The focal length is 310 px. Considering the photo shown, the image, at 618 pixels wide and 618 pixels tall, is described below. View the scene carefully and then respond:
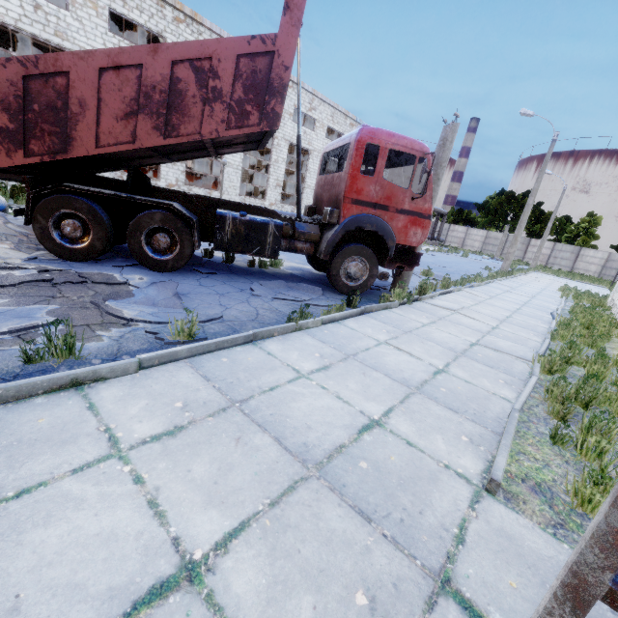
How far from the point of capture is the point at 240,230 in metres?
6.39

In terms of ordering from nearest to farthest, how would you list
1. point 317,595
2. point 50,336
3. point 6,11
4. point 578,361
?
point 317,595 → point 50,336 → point 578,361 → point 6,11

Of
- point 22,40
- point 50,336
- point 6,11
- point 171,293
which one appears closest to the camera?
point 50,336

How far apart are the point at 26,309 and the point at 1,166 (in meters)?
3.10

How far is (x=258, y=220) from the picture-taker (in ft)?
21.0

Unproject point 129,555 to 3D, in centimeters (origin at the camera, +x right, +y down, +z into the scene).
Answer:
(-95, 131, 164)

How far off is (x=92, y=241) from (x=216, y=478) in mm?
5859

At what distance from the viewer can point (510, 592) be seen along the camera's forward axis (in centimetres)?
183

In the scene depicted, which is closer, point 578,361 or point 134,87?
point 134,87

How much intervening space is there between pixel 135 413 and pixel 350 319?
13.8 ft

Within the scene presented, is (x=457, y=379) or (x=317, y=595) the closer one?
(x=317, y=595)

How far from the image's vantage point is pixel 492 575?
74.7 inches

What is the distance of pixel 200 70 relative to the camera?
541cm

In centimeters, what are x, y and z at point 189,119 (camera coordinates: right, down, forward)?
(-216, -344, 561)

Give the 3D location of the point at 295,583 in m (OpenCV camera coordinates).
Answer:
(-0.07, 1.48, 1.66)

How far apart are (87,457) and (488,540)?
2823 mm

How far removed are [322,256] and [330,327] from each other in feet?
7.52

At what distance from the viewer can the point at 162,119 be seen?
216 inches

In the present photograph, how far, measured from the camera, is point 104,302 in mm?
4652

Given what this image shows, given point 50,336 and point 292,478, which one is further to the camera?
point 50,336

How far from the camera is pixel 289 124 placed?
25.8 meters

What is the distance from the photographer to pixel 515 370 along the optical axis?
517 cm

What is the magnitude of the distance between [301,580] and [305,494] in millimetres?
532
